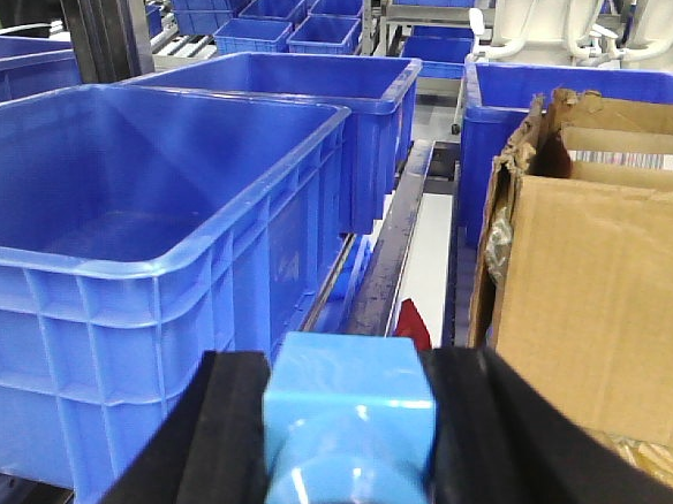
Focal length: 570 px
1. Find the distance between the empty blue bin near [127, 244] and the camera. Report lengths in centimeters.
66.1 cm
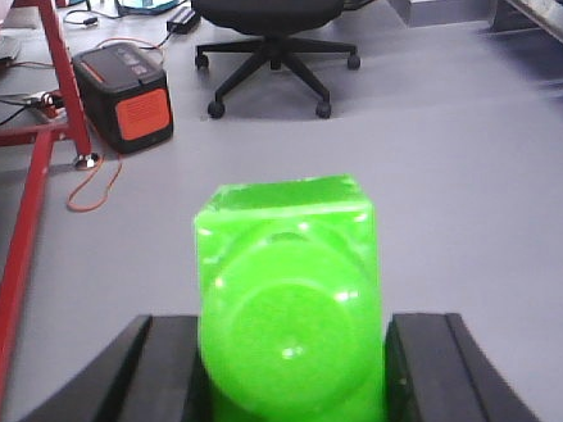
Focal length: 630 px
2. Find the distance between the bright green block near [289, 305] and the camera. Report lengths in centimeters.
9.2 cm
